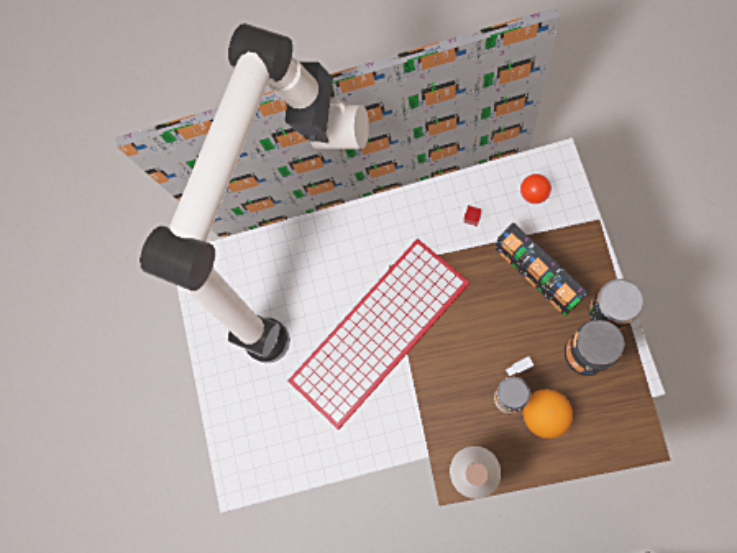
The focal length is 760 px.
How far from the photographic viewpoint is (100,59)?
240.8 cm

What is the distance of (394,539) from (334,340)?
0.823 meters

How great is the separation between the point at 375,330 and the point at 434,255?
0.178m

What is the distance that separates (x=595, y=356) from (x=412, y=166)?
78.8 centimetres

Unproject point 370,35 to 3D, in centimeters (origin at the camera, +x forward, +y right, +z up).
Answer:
(231.4, 0.7, 74.2)

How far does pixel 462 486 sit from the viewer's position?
1.132 meters

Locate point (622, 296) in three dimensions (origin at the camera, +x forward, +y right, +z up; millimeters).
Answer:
(1261, 422, -32)

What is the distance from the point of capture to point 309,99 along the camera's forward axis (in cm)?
115.7

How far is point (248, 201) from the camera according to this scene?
1.790 meters

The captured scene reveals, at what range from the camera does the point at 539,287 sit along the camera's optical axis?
136.8 cm

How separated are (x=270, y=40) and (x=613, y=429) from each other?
2.822 ft

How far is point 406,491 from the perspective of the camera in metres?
2.009

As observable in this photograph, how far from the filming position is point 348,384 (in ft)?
4.517

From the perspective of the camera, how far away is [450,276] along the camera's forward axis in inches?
55.03

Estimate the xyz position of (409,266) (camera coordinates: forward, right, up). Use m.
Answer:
(1.414, 0.077, 0.019)

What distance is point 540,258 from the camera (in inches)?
51.73
